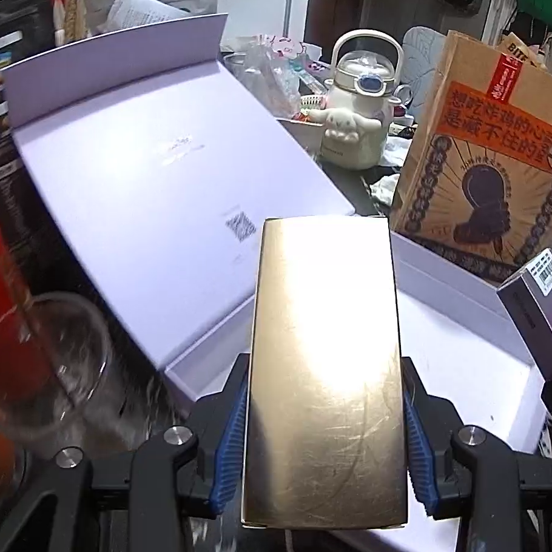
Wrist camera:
I need the width of the shiny gold box near column 323, row 439. (Unit: centimeters)
4.2 centimeters
How far away does the purple box near column 539, row 299 sit from the point where this was shot? (Unit: centimeters)
12.9 centimeters
Report the point-to-point distance between the shiny gold box near column 323, row 439 and the purple box near column 539, row 299. (Unit: centimeters)
9.9 centimeters
Which of the cream kettle-shaped bottle near column 357, row 116 and the shiny gold box near column 323, row 439 is the camera farther from?
the cream kettle-shaped bottle
